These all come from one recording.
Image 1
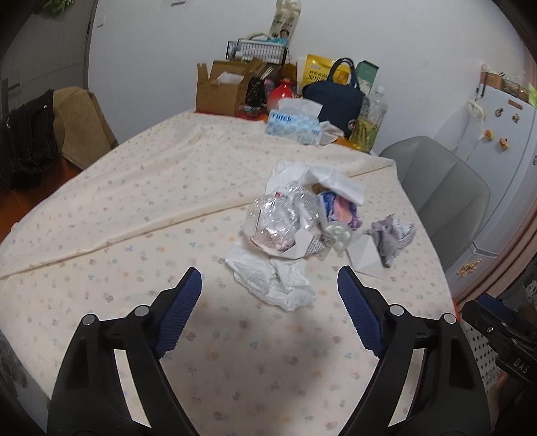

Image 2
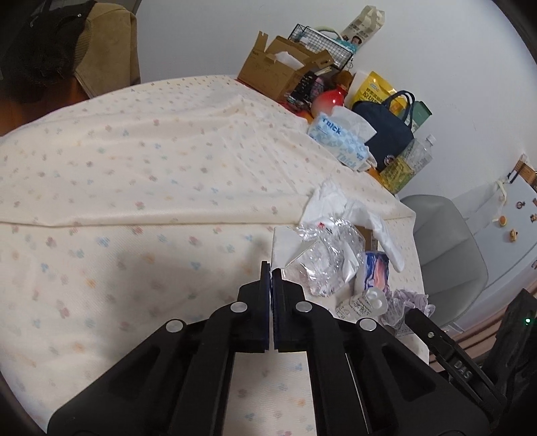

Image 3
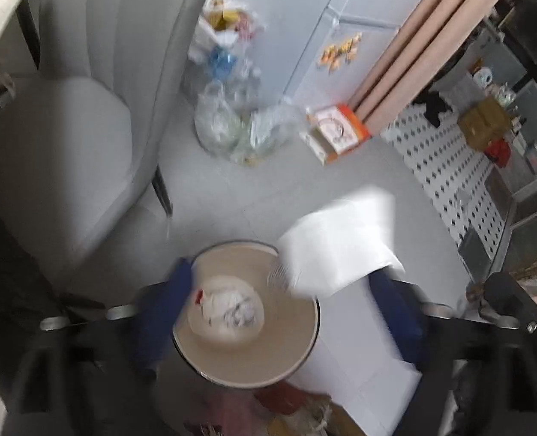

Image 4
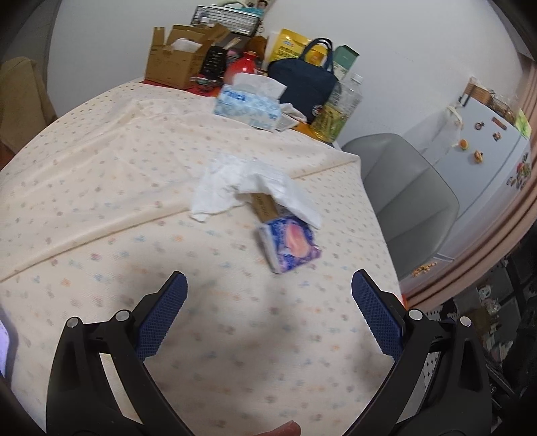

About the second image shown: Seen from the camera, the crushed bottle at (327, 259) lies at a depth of 18.0 cm.
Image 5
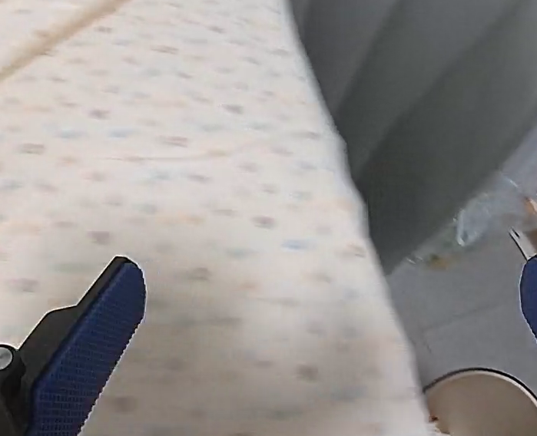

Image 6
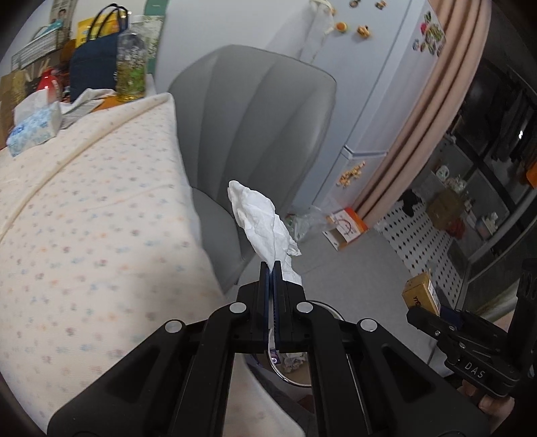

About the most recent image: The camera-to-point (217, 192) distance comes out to 61.7 cm.
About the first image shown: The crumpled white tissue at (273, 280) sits 18.8 cm from the camera.
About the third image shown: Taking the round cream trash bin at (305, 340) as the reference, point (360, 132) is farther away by 68.0 cm.
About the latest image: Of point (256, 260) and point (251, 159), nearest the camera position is point (251, 159).
